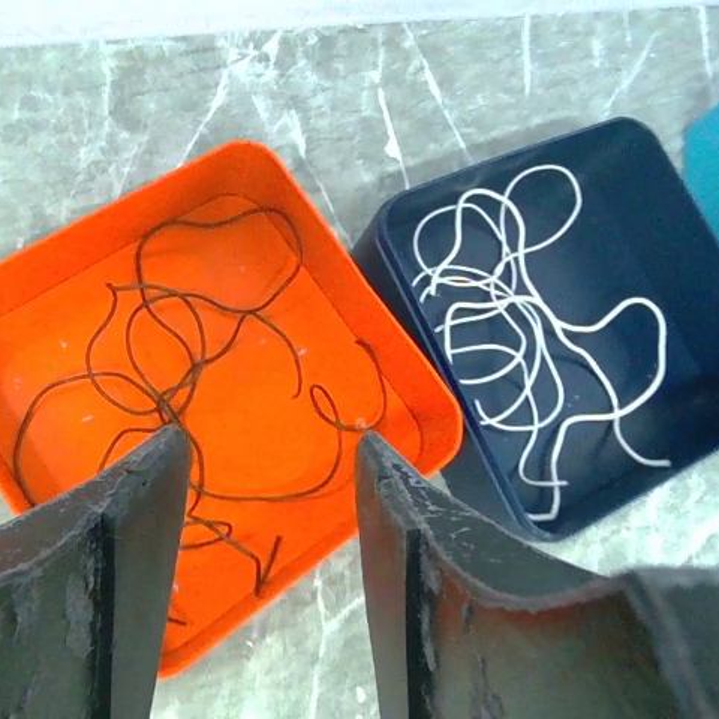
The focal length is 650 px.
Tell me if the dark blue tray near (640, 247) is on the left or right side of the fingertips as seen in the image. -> right
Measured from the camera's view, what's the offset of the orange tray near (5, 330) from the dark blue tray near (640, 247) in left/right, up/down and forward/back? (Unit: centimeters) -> left by 35.6; down by 5.4; back by 7.3
